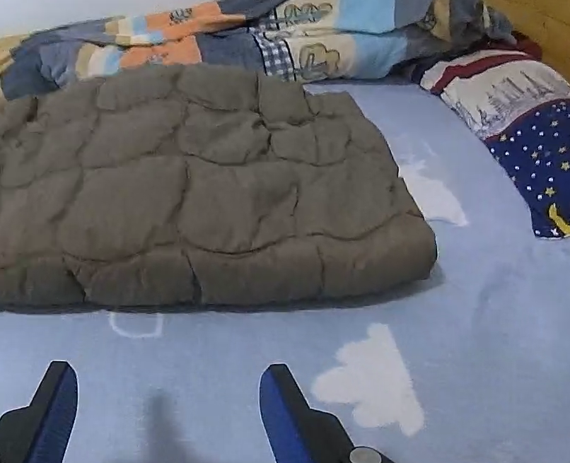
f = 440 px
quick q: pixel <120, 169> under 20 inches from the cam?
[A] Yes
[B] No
[A] Yes

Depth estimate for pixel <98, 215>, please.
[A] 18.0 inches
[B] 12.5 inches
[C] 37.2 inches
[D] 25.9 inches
[B] 12.5 inches

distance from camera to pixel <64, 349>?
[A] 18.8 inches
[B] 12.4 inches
[B] 12.4 inches

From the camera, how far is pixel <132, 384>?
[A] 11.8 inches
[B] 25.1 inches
[A] 11.8 inches

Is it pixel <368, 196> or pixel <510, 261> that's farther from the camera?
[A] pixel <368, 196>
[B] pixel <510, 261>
[B] pixel <510, 261>

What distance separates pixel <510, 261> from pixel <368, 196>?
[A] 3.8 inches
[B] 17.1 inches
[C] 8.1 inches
[C] 8.1 inches

